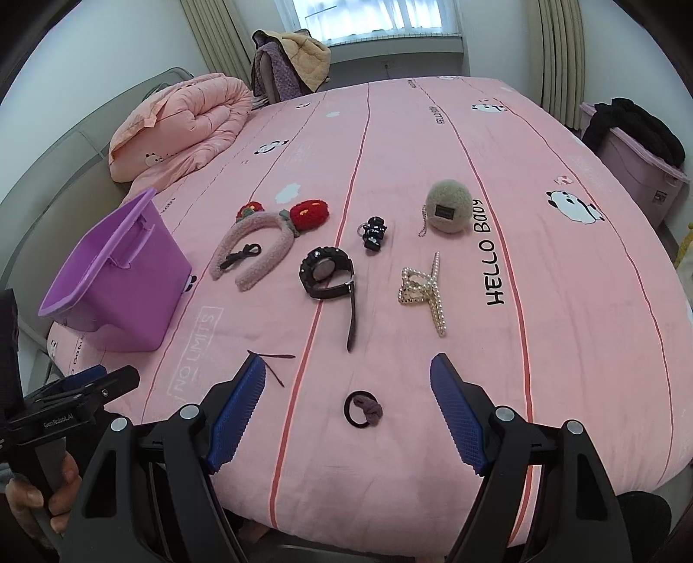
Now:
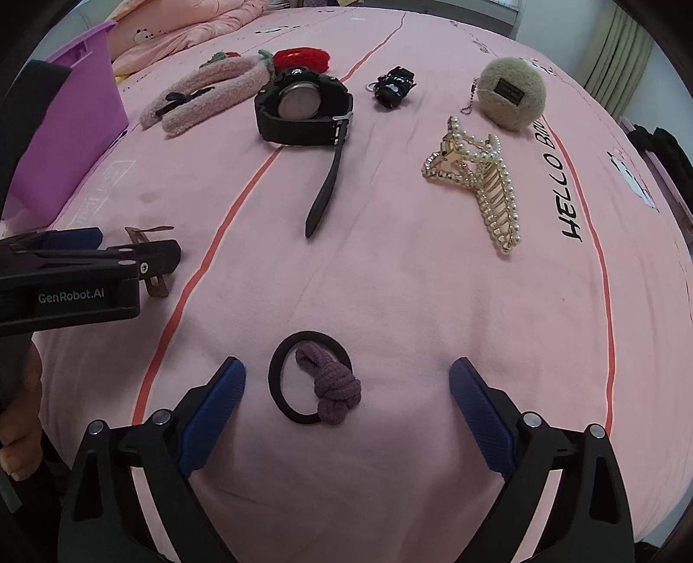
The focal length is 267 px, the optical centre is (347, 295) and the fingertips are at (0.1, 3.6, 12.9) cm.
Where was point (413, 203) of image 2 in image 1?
[395, 320]
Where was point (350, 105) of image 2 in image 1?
[351, 267]
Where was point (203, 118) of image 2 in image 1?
[262, 275]
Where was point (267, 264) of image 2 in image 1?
[334, 366]
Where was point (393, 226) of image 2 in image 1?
[387, 336]
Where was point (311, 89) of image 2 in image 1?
[328, 261]
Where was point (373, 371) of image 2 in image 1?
[386, 401]
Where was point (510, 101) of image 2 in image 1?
[446, 218]
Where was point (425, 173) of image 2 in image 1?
[399, 300]
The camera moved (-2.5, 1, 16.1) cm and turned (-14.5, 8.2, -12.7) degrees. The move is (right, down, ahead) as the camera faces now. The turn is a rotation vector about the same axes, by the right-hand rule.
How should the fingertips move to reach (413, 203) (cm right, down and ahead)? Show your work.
Match in image 1: (395, 320)
Lens distortion: small
Corrected for the turn = (395, 320) rotated by (14.5, -8.2, 12.7) degrees = (357, 258)
Shift in x = 357 − 413 = -56 px
Pixels from centre = 357 − 347 = 10 px
Depth = (focal length × move right − pixels from centre × move ahead) / shift = (267 × (-2.5) − 10 × 16.1) / (-56) = (-667.5 − 161) / (-56) = -828.5 / (-56) = 14.8 cm
Right of the camera ≈ 3.9 cm
Down from the camera ≈ -5.5 cm
Offset = (right, down, depth) − fingertips = (3.9, -5.5, 14.8) − (0.1, 3.6, 12.9) = (3.8, -9.1, 1.9) cm
Between the fingers? no
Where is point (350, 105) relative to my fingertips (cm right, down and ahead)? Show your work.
Match in image 1: (351, 267)
Lens distortion: too large to triangulate
Depth by eye ≈ 14.7 cm
Right of the camera ≈ 0.1 cm
Down from the camera ≈ -12.9 cm
Offset = (right, down, depth) − fingertips = (0.1, -12.9, 14.7) − (0.1, 3.6, 12.9) = (0.0, -16.5, 1.8) cm
Between the fingers? no
